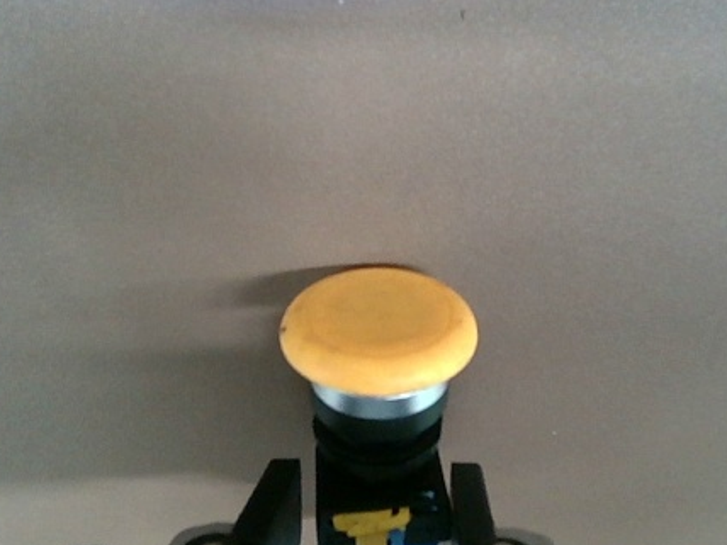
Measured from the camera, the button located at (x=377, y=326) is 12.6 cm away.
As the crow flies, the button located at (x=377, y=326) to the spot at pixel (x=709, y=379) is 10.1 cm.
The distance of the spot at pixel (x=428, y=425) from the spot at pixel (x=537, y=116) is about 6.6 cm.
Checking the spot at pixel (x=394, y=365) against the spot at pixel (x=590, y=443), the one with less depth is the spot at pixel (x=394, y=365).
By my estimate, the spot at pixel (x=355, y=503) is 13.5 cm from the camera.
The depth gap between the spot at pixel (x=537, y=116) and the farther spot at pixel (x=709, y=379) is 4.0 cm.
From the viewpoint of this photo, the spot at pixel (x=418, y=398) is 12.5 cm away.
